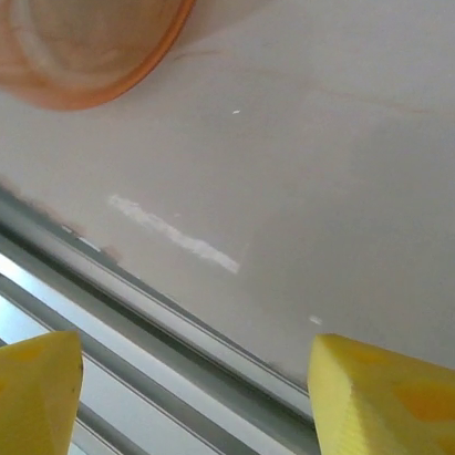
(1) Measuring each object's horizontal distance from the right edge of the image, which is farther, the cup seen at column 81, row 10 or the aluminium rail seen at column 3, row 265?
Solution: The aluminium rail.
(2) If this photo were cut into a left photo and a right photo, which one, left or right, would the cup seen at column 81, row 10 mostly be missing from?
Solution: Right.
